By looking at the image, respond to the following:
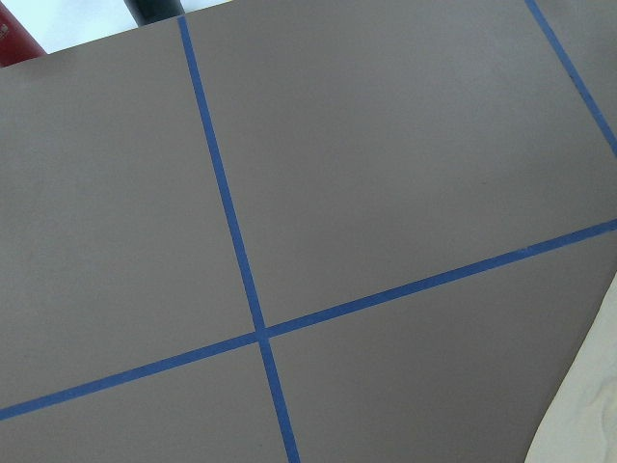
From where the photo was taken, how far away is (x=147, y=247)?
459 millimetres

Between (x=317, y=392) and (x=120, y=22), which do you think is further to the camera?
(x=120, y=22)

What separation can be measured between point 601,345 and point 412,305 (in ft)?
0.55

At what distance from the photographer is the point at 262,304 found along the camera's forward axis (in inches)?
17.06

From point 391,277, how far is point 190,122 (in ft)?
0.91

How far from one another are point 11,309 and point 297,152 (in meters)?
0.33

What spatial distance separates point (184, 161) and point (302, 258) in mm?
169

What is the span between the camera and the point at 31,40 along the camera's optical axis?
58.6 centimetres

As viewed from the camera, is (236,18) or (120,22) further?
(120,22)

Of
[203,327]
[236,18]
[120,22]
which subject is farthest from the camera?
[120,22]

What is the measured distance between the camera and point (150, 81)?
520mm

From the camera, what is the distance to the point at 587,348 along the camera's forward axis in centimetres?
39.9

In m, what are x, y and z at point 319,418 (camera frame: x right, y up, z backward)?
(0.009, -0.164, -0.399)

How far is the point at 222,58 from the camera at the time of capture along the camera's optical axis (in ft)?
1.72

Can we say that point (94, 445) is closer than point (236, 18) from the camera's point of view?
Yes

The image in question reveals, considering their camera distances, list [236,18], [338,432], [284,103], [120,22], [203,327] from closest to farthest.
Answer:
[338,432] → [203,327] → [284,103] → [236,18] → [120,22]

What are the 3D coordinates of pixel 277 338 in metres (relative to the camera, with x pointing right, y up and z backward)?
(-0.030, -0.098, -0.423)

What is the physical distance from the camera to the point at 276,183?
471mm

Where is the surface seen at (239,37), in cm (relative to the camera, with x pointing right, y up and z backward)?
(-8.2, 23.4, -53.2)

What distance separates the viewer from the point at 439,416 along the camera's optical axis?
0.39m

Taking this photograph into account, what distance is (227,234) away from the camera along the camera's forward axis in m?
0.46

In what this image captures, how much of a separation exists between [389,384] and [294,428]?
94mm

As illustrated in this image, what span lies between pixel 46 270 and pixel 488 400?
1.458 ft
